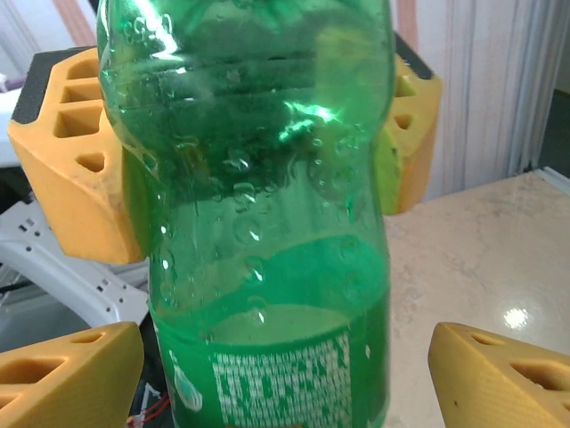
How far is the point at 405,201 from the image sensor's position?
80mm

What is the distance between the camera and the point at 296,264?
6.2 cm

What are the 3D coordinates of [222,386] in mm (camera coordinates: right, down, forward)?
(-12, 33, 66)

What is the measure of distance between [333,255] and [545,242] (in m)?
0.667

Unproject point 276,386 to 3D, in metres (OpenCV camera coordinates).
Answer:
(-0.001, 0.033, 0.065)

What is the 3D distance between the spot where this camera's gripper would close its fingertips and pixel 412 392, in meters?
0.431

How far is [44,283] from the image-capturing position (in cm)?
39.7

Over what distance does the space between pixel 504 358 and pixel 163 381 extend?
0.516 m

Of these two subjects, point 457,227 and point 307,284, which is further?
point 457,227

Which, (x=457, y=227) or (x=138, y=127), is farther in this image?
(x=457, y=227)

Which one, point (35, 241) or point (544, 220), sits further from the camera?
point (544, 220)

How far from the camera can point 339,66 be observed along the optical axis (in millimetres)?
55

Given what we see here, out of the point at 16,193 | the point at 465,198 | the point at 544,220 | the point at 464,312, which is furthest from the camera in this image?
the point at 465,198

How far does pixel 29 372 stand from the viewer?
73 millimetres

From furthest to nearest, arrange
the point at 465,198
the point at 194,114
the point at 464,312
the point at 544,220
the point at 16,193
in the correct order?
the point at 465,198
the point at 544,220
the point at 464,312
the point at 16,193
the point at 194,114

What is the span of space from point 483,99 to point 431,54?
0.502 ft

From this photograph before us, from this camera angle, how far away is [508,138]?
744 mm

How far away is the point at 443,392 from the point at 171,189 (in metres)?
0.081

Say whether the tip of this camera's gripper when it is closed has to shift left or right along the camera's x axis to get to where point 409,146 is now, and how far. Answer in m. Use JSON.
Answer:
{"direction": "right", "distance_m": 0.026}

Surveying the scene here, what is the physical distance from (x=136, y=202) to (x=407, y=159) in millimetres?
55

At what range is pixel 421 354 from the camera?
18.85 inches

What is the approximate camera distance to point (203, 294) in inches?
2.54

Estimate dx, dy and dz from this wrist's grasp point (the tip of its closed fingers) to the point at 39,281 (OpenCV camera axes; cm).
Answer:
(-27.8, 4.5, 30.2)

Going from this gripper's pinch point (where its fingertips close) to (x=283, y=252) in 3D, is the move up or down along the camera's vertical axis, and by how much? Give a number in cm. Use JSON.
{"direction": "up", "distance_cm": 2.7}

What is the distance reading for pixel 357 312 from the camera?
0.066 m

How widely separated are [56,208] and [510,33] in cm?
78.0

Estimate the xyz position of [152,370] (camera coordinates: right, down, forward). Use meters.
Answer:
(-0.174, 0.212, 0.465)
